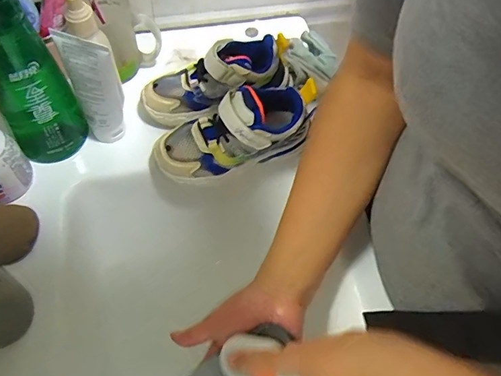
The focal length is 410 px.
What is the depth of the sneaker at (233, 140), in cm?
45.8
